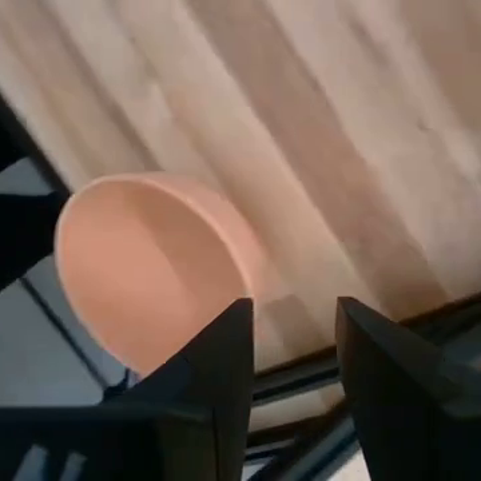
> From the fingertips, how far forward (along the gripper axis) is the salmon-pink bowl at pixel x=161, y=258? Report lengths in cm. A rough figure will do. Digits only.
24
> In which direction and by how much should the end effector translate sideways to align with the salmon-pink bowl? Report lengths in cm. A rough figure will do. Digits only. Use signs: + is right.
-9
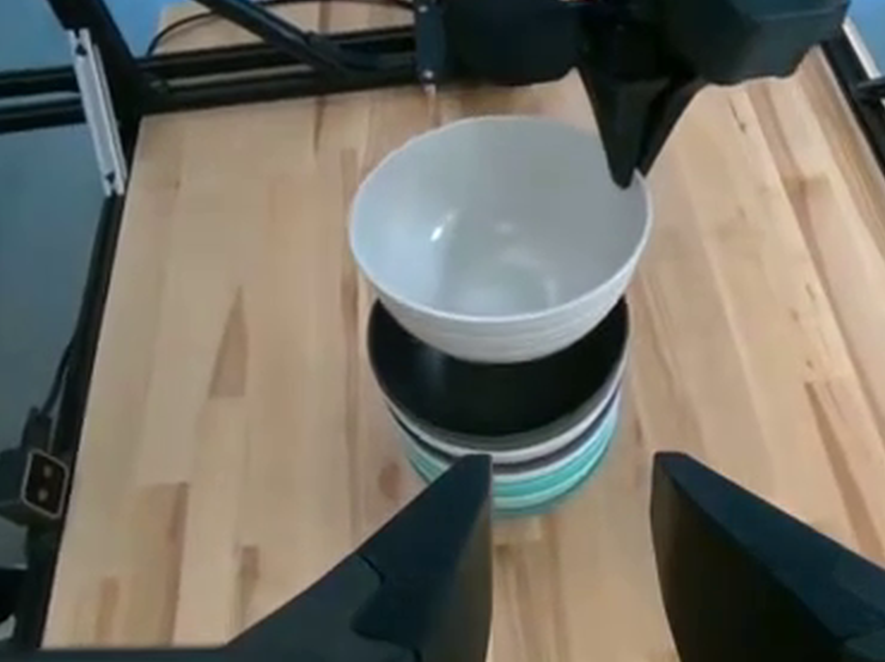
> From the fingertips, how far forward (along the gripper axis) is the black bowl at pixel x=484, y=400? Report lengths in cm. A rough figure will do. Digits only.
29
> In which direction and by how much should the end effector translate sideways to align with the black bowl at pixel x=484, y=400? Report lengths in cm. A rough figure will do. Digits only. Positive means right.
-2
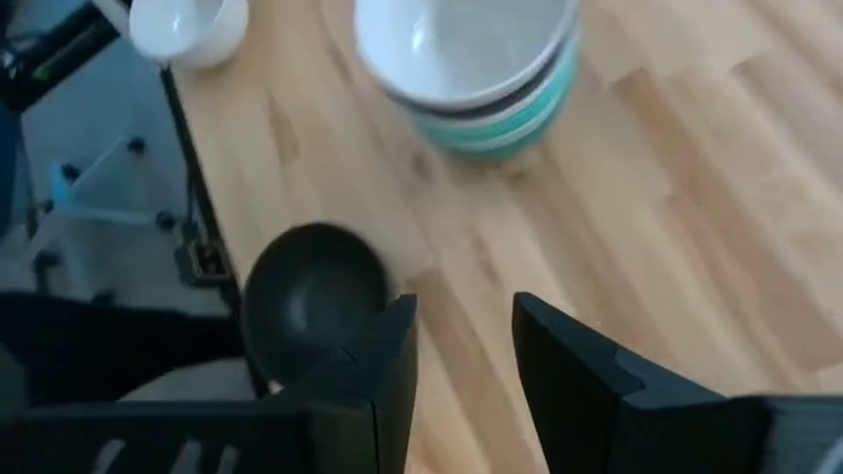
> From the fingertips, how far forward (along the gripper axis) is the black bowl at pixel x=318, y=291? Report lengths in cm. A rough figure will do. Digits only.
30
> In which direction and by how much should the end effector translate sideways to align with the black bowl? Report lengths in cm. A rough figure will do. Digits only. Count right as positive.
-13
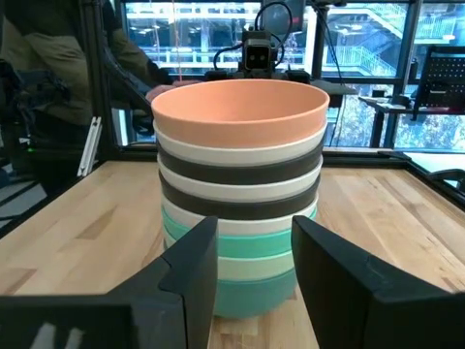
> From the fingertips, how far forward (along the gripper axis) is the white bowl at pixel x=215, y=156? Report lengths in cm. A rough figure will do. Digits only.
12
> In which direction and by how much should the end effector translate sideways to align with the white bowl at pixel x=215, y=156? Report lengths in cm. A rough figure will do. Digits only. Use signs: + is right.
-2
